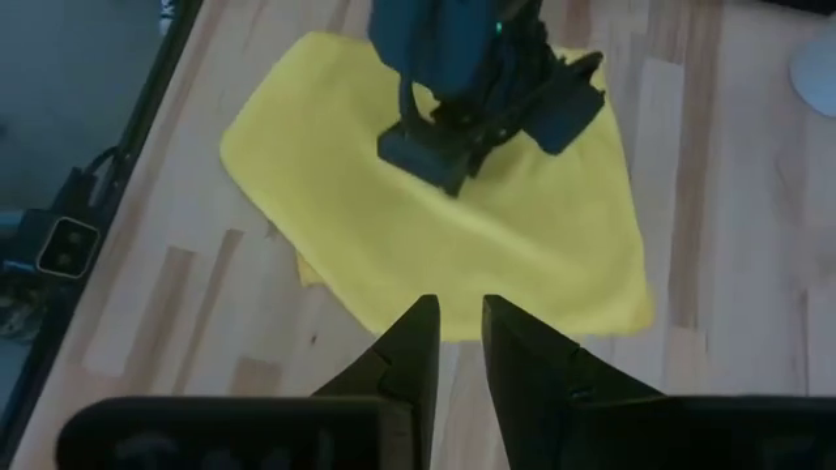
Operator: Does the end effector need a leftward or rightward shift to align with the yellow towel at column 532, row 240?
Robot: right
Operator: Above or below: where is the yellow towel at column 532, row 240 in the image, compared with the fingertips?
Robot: above
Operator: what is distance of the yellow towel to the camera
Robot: 0.383 m
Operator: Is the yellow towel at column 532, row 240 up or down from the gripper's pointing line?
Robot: down
